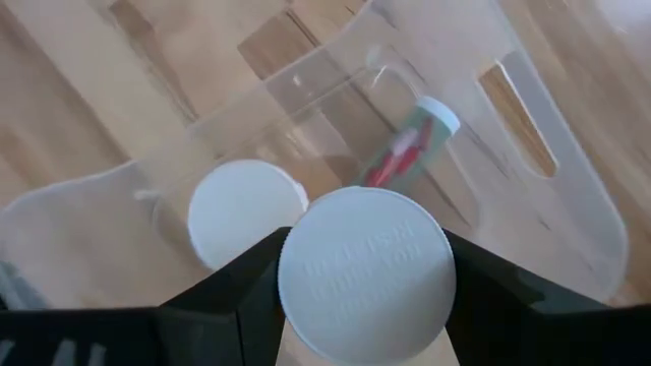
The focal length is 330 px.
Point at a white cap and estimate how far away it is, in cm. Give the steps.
Position in the image: (367, 273)
Edges: (278, 270), (455, 281)
Apparent size = √((455 - 278)² + (281 - 270)²) = 177 px
Physical size ≈ 4.3 cm
Distance = focal length · physical size / apparent size = 330 · 4.3 / 177 = 8.0 cm
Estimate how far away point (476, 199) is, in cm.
19.4
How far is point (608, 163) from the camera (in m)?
0.194
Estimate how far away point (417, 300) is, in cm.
7.8
